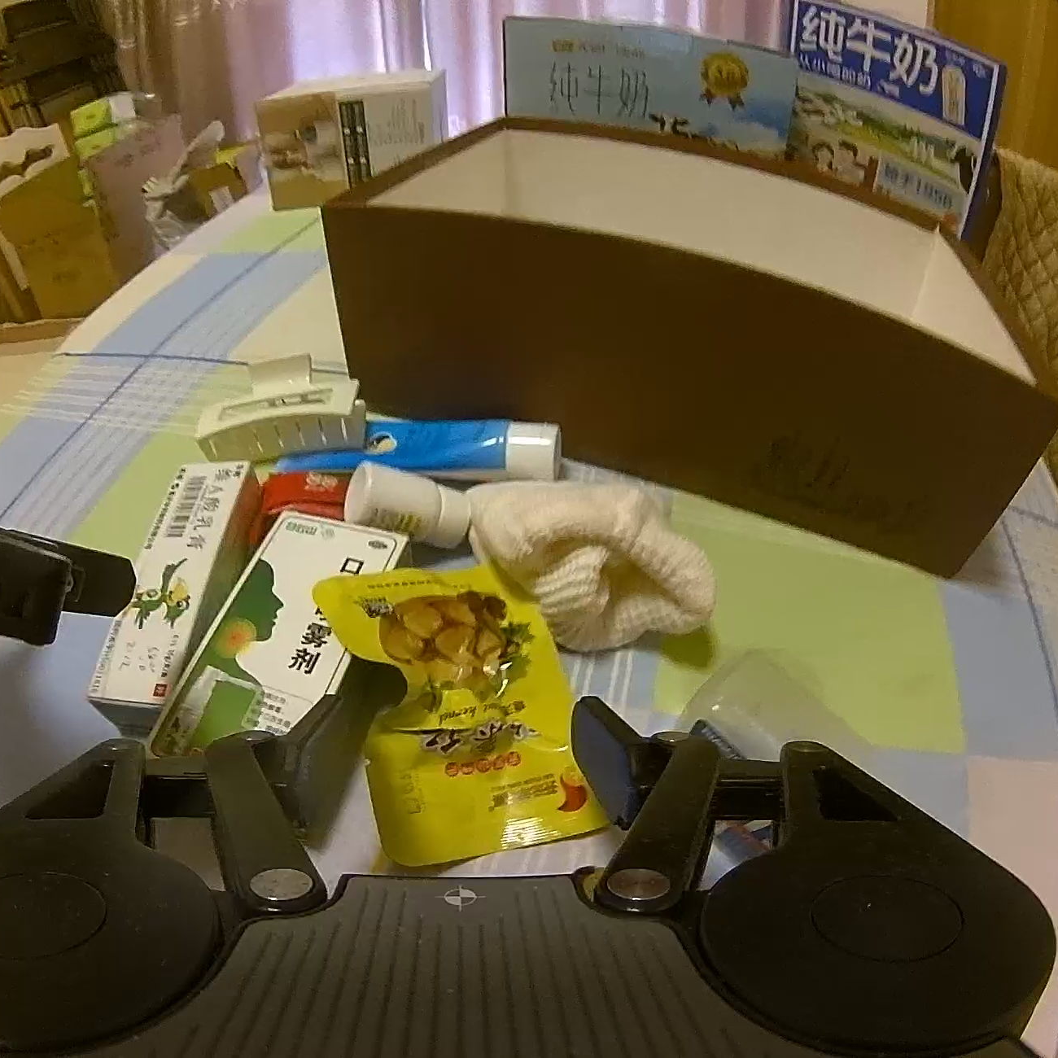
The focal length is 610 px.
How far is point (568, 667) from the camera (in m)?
0.22
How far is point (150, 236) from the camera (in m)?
1.03
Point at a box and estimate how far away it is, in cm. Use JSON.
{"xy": [752, 332], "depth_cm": 20.3}
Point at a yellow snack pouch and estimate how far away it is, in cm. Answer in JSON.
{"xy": [471, 769], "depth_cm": 19.0}
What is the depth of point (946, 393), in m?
0.17
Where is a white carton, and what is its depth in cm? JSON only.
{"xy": [196, 548], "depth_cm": 23.4}
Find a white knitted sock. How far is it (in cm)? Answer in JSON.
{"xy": [607, 574], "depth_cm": 20.9}
